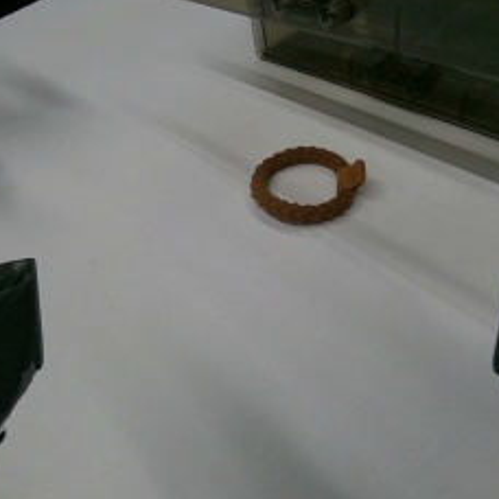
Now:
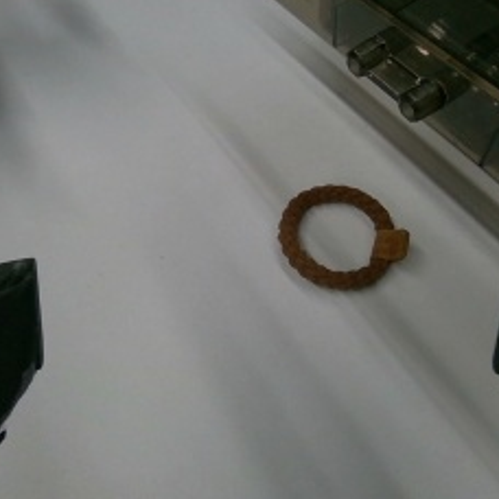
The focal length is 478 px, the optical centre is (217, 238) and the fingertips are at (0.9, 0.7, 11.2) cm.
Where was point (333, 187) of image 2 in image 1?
[291, 150]
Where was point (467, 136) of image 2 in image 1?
[383, 25]
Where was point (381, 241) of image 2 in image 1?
[342, 177]
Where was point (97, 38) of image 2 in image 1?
[63, 100]
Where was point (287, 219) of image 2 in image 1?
[257, 179]
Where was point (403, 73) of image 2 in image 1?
[318, 1]
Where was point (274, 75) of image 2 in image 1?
[224, 94]
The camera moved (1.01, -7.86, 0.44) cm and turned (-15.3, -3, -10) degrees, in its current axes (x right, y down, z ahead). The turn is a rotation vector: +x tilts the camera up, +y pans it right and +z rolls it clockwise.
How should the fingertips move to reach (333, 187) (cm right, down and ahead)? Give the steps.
Same point in image 1: (291, 150)
Lens distortion: small
With the camera's turn undone = (291, 150) rotated by (15.3, 3, 10) degrees = (352, 25)
Shift in y = 25 − 187 = -162 px
Pixels from centre = 25 − 238 = -213 px
Depth = (focal length × move down − pixels from centre × move ahead) / shift = (478 × (-7.86) − (-213) × 0.44) / (-162) = (-3757.08 − (-93.72)) / (-162) = -3663.36 / (-162) = 22.6 cm
Right of the camera = (x − centre x) × depth / focal length = (333 − 217) × 22.6 / 478 = 5.5 cm
Down from the camera = (y − centre y) × depth / focal length = (187 − 238) × 22.6 / 478 = -2.4 cm
From the fingertips = (right, down, depth) − fingertips = (5.5, -2.4, 22.6) − (0.9, 0.7, 11.2) = (4.6, -3.1, 11.4) cm
Between the fingers? no
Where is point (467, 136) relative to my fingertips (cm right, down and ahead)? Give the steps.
Same point in image 1: (383, 25)
Lens distortion: small
With the camera's turn undone = (383, 25) rotated by (15.3, 3, 10) degrees = (497, -117)
Shift in y = -117 − 136 = -253 px
Pixels from centre = -117 − 238 = -355 px
Depth = (focal length × move down − pixels from centre × move ahead) / shift = (478 × (-7.86) − (-355) × 0.44) / (-253) = (-3757.08 − (-156.2)) / (-253) = -3600.88 / (-253) = 14.2 cm
Right of the camera = (x − centre x) × depth / focal length = (467 − 217) × 14.2 / 478 = 7.4 cm
Down from the camera = (y − centre y) × depth / focal length = (136 − 238) × 14.2 / 478 = -3.0 cm
From the fingertips = (right, down, depth) − fingertips = (7.4, -3.0, 14.2) − (0.9, 0.7, 11.2) = (6.5, -3.7, 3.0) cm
Between the fingers? no
